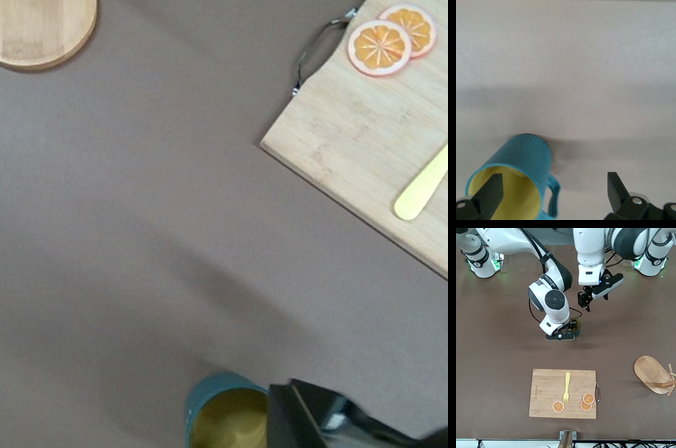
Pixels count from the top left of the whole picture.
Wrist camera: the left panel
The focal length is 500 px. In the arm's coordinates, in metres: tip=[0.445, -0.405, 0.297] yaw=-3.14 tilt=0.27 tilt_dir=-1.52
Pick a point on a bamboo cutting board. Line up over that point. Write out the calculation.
Bamboo cutting board: at (355, 119)
Where the gripper would land: (147, 351)
Gap right in the picture ≈ 0.202 m
Gap up in the picture ≈ 0.213 m
Picture right, in the arm's axes = (cos(yaw), sin(yaw)) = (cos(-3.14), sin(-3.14)) = (-1.000, -0.002)
Picture up, in the arm's axes = (-sin(yaw), cos(yaw)) = (0.002, -1.000)
Move = gap right × picture right + gap up × picture up = 0.202 × (-1.000, -0.002) + 0.213 × (0.002, -1.000) = (-0.202, -0.213) m
Target = tip + move = (0.445, -0.405) + (-0.202, -0.213) = (0.243, -0.618) m
Length of the move = √((-0.202)² + (-0.213)²) = 0.294 m
Already lined up (within 0.02 m)? 0.294 ≥ 0.02, so no
